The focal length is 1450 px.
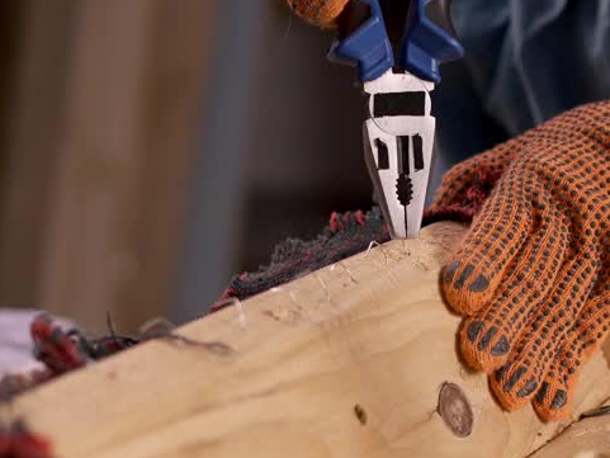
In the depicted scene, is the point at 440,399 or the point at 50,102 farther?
the point at 50,102

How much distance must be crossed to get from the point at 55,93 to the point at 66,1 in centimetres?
15

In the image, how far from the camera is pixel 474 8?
49.9 inches

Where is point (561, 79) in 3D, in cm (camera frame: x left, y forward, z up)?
(-22, 123, 13)

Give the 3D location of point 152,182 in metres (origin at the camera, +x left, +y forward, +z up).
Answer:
(0.25, 2.41, 0.08)

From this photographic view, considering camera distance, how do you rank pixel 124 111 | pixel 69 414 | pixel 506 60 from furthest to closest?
pixel 124 111, pixel 506 60, pixel 69 414

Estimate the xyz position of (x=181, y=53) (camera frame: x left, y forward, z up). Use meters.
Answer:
(0.20, 2.37, 0.28)

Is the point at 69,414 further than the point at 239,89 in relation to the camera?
No

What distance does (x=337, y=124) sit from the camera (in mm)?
2672

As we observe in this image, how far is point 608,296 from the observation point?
0.82 meters

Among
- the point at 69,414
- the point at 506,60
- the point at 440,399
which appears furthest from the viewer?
the point at 506,60

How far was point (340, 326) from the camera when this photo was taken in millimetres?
706

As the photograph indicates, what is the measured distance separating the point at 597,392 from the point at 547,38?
0.44m

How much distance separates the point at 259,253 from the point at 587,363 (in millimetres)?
1885

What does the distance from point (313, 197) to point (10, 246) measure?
56cm

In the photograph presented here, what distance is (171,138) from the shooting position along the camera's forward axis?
2.39 meters

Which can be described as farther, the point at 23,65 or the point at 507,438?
the point at 23,65

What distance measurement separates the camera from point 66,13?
240 cm

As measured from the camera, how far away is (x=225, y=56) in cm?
244

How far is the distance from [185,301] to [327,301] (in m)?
1.82

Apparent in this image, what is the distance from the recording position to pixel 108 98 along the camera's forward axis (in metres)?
2.37

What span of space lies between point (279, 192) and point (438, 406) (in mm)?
1952

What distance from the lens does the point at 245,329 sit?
0.66 meters
